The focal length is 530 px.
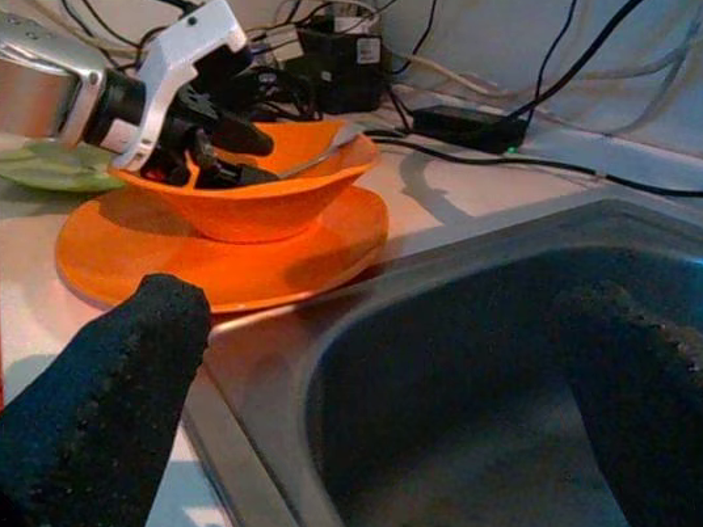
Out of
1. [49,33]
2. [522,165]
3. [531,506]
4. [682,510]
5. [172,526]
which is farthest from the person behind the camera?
[522,165]

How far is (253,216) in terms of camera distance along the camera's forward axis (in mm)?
322

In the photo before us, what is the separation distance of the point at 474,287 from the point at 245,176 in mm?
172

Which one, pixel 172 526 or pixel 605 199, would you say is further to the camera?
pixel 605 199

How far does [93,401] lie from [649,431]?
7.4 cm

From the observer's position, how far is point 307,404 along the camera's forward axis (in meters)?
0.245

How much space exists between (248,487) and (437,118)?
1.675 ft

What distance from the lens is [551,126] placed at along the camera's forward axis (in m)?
0.555

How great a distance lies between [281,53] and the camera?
28.81 inches

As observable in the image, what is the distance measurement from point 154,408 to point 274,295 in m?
0.198

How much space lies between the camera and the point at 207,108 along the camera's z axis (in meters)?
0.331

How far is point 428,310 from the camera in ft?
1.109

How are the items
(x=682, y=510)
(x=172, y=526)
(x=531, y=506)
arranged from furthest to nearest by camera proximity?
(x=531, y=506) → (x=172, y=526) → (x=682, y=510)

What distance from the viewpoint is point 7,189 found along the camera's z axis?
0.463 m

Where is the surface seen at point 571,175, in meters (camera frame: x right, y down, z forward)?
(0.214, -0.086, 0.511)

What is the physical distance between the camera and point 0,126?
27.6 cm

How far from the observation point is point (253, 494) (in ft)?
0.630

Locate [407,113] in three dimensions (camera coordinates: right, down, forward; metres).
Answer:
(0.073, -0.197, 0.685)

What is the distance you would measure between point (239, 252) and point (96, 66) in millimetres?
134

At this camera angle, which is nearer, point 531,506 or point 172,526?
point 172,526

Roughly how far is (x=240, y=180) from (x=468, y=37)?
0.402 m

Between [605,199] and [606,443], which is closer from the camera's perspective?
[606,443]

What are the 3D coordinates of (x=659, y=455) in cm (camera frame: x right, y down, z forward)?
(4.2, 2.6, 7.3)
